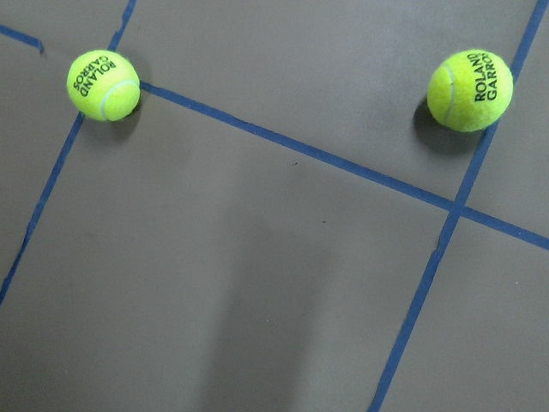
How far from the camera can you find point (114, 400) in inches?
15.95

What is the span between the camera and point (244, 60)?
0.42 meters

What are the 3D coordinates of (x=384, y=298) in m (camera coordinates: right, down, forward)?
(0.103, 0.089, 0.375)

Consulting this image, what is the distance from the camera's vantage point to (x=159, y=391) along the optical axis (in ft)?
1.31

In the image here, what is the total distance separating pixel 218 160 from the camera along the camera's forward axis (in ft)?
1.35

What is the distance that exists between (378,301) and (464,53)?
0.761ft

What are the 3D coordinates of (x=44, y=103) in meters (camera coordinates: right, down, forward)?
(-0.263, -0.115, 0.450)

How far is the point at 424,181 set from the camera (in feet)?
1.25

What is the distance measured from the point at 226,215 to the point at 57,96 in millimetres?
242

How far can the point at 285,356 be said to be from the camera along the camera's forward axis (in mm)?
384

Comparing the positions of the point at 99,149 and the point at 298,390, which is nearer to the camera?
the point at 298,390

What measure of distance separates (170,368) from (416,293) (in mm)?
253

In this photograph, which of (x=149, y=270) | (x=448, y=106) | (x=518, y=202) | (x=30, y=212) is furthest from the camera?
(x=30, y=212)

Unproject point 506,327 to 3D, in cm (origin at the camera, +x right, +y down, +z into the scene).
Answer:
(20.9, 11.1, 35.7)

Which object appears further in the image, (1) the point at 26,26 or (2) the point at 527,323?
(1) the point at 26,26

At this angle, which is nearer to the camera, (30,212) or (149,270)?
(149,270)

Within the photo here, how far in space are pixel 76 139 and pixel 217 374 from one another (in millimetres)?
294

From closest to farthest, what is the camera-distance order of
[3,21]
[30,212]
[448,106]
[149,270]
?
[448,106], [149,270], [30,212], [3,21]

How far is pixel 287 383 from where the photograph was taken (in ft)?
1.25

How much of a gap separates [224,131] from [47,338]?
29.0cm

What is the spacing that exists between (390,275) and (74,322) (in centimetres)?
33.0

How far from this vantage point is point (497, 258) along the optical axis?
36.4 centimetres

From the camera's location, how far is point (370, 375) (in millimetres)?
371
